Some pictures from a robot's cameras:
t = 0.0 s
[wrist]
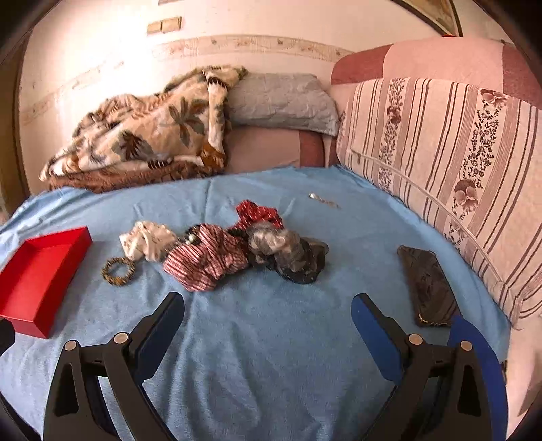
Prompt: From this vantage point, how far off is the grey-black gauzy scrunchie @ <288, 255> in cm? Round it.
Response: 21

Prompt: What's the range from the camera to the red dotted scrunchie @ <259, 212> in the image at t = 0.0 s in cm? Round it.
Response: 31

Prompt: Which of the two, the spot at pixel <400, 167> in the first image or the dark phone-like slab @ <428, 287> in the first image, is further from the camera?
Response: spot at pixel <400, 167> in the first image

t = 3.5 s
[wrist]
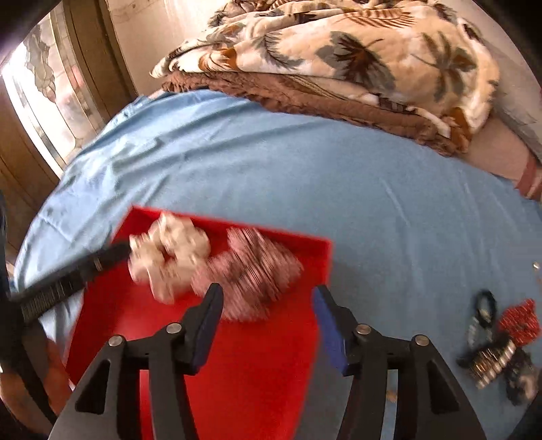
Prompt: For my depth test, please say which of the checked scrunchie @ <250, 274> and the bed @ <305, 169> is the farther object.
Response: bed

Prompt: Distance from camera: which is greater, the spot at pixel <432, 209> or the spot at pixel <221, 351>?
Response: spot at pixel <432, 209>

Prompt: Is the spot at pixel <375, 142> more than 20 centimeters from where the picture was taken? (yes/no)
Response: Yes.

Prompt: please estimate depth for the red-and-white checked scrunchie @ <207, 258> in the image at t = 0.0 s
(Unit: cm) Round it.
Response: 22

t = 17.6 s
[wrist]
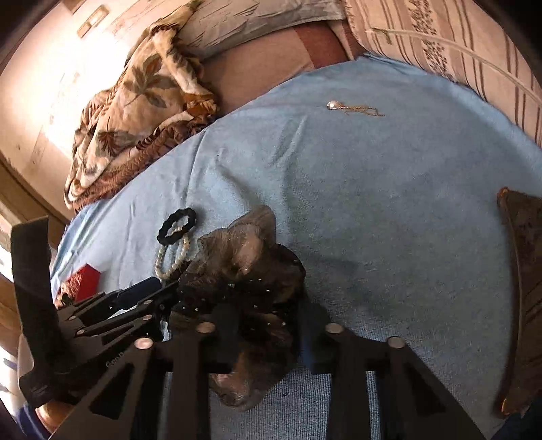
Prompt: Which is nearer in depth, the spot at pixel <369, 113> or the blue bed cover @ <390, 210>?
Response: blue bed cover @ <390, 210>

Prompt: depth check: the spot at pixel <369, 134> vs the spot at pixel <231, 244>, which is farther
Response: spot at pixel <369, 134>

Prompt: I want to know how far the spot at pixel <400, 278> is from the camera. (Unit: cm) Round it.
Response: 10

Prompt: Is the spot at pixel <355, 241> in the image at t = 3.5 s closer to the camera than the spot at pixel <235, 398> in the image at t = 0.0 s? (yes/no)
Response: No.

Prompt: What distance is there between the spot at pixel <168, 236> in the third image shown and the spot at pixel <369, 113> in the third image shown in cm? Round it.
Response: 29

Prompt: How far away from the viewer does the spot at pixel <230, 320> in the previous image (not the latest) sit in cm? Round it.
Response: 18

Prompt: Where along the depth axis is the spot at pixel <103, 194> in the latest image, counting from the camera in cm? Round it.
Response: 53

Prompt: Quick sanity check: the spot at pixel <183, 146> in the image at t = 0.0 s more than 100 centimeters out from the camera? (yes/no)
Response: No.

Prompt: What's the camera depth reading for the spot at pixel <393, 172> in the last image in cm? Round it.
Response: 15

